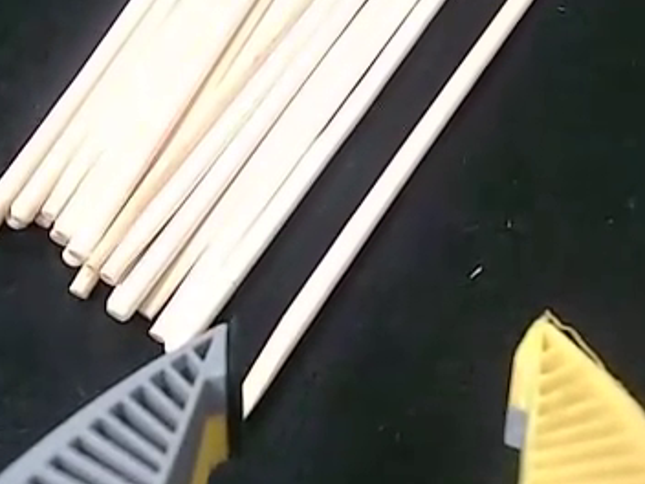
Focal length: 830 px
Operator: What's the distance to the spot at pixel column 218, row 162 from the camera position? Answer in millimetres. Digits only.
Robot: 196
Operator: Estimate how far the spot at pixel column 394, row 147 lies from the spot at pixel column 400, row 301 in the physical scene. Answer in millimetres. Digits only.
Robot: 40
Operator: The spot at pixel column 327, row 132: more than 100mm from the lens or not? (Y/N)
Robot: Y.
